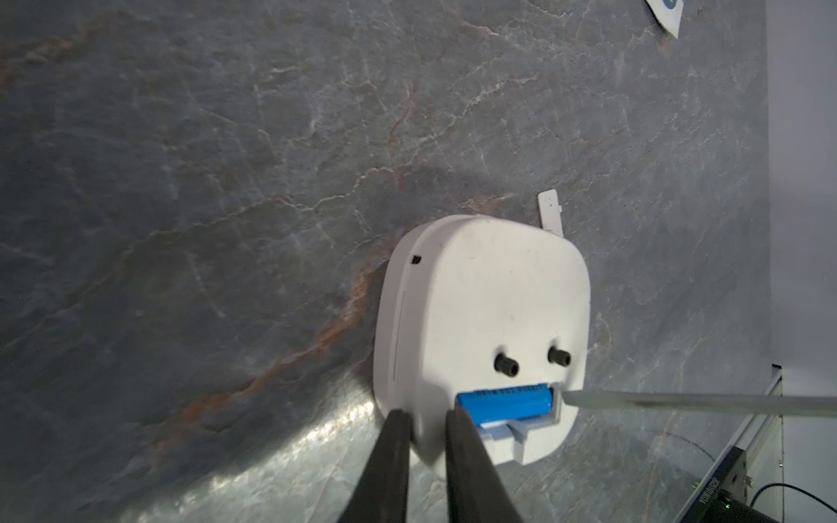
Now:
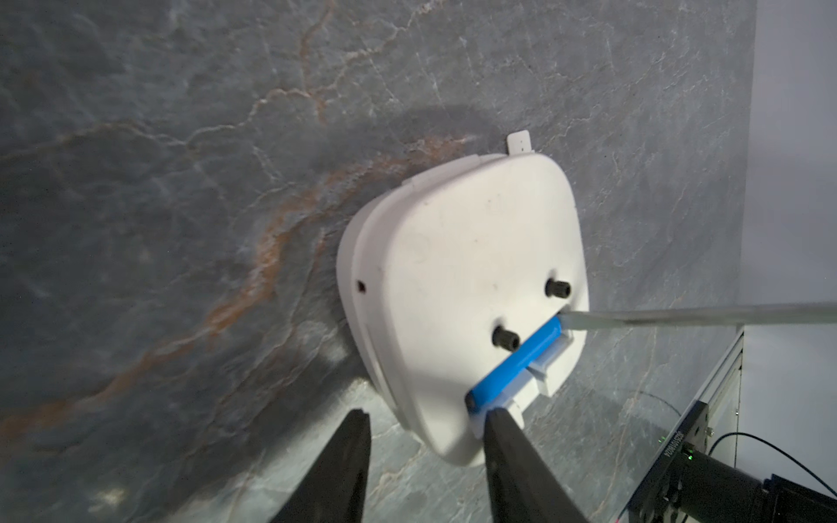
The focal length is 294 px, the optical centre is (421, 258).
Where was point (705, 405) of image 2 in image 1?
[742, 452]
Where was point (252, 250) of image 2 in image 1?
[349, 286]
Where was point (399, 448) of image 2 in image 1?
hidden
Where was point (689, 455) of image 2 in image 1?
[727, 504]
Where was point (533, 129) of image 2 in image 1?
[560, 186]
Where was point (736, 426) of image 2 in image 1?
[782, 479]
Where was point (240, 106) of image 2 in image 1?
[348, 181]
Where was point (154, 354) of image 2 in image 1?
[281, 362]
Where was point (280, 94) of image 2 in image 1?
[374, 171]
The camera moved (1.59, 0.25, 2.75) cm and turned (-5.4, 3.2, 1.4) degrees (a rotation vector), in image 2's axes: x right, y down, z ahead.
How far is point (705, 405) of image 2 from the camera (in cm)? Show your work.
Same point in image 1: (742, 452)
Lens distortion: small, but non-square pixels can throw off triangulation
Depth by eye ≈ 36.6 cm
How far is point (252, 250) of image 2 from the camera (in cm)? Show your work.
Same point in image 1: (349, 286)
Lens distortion: small
Without the rotation = (349, 286) rotated by (5.4, -3.2, -1.4) degrees = (332, 260)
Shift in x = 332 − 252 = 80 px
Pixels from centre = 332 − 421 = -89 px
Depth = (focal length × move right − pixels from centre × move ahead) ÷ shift = (294 × 1.59 − (-89) × 2.75) ÷ 80 = (467.46 − (-244.75)) ÷ 80 = 712.21 ÷ 80 = 8.9 cm
